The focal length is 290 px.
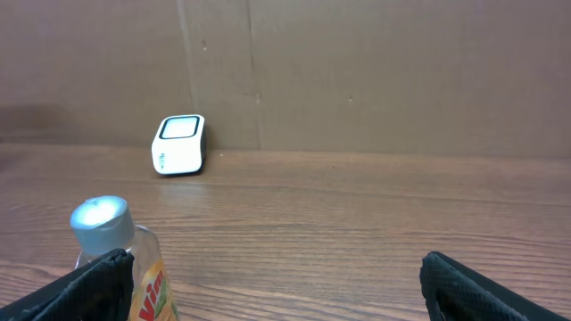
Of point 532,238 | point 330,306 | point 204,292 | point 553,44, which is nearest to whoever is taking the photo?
point 330,306

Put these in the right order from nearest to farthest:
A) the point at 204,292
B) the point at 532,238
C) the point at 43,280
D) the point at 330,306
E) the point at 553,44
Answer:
the point at 330,306
the point at 204,292
the point at 43,280
the point at 532,238
the point at 553,44

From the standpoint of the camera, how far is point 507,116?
0.543 m

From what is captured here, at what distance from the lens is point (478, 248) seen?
0.352 m

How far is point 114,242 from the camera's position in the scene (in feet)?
0.572

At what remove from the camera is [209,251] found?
0.367 meters

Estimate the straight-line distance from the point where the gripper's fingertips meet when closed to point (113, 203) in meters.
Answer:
0.134

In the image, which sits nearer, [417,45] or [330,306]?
[330,306]

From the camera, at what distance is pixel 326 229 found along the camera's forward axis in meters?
0.398

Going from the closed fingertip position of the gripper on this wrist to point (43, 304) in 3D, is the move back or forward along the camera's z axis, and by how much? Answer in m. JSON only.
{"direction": "back", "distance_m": 0.037}

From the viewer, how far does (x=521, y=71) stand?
50.7 cm

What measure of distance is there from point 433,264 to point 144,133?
28.63 inches

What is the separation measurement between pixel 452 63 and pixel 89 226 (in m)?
0.589

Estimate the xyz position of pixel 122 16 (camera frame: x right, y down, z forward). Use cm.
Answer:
(-33.0, -29.4, 59.0)

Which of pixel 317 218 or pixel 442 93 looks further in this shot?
pixel 442 93

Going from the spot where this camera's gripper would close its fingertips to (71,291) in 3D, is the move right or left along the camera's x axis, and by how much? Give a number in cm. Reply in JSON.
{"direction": "left", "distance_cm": 4.8}

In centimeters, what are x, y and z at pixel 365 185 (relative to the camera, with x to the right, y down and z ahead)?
(14.2, 4.6, 49.8)

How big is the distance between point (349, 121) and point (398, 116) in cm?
9.7

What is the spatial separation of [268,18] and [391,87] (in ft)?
0.880

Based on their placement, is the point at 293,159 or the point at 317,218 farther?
the point at 293,159

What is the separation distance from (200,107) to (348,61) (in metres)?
0.331

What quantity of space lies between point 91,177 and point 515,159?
83.8 cm

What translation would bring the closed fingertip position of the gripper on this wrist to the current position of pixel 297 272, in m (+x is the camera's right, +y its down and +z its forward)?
(0.017, 0.095, 0.236)

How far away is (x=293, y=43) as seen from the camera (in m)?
0.554

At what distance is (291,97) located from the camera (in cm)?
60.0

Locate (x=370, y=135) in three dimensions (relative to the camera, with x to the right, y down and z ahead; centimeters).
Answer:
(18.3, -5.1, 60.4)

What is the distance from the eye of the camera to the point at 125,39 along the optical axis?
61.0cm
